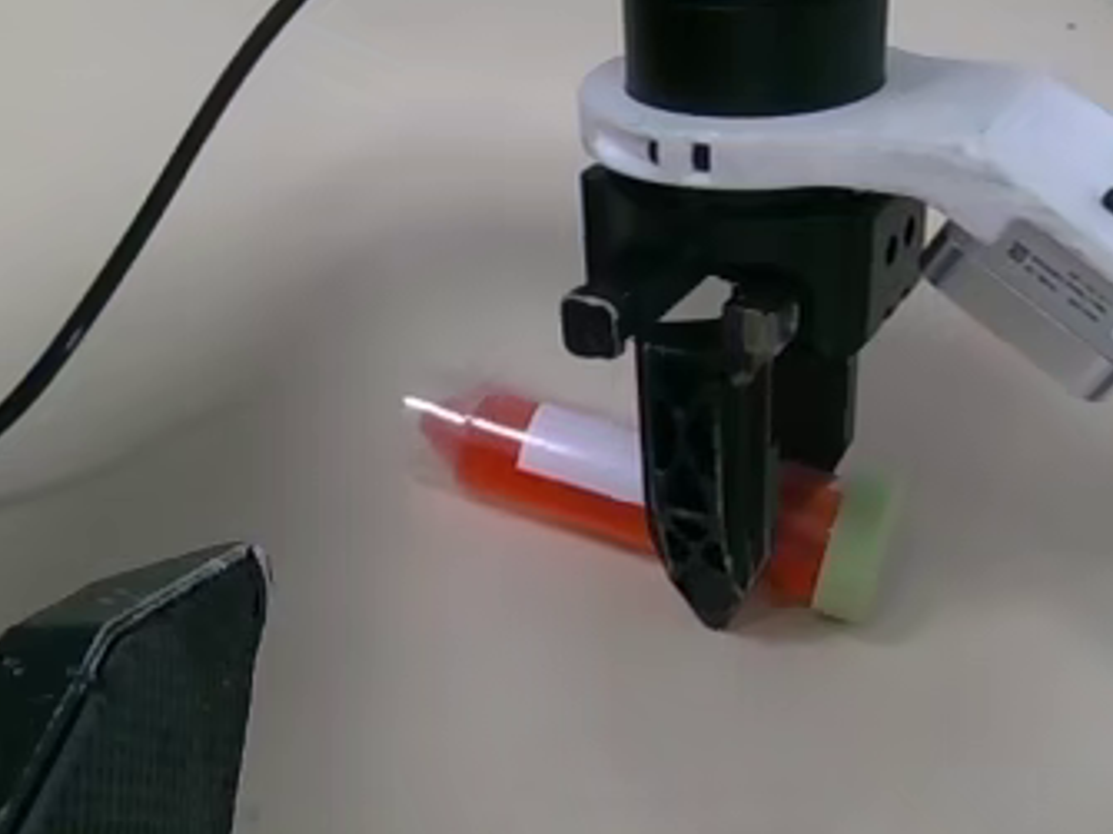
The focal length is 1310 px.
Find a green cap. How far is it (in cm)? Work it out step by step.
Location: (852, 576)
Edges: (840, 620), (875, 479)
Size in pixels = √((875 - 840)² + (620 - 479)²) = 145 px
True size ≈ 3.3 cm
Depth = focal length × true size / size in pixels = 1310 × 3.3 / 145 = 29.8 cm
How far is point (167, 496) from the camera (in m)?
0.294
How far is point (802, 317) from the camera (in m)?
0.244
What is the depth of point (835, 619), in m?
0.288
